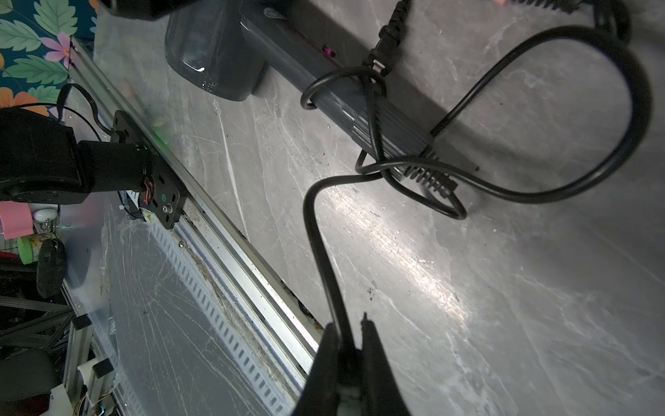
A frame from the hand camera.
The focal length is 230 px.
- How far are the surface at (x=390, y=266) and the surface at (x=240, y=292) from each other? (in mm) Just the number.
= 203
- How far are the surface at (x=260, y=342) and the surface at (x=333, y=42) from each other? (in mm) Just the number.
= 309
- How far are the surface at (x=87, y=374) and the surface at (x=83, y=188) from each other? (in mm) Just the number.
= 558
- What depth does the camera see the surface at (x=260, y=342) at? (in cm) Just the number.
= 28.0
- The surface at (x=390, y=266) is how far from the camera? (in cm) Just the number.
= 19.6
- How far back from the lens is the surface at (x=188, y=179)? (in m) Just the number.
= 0.322
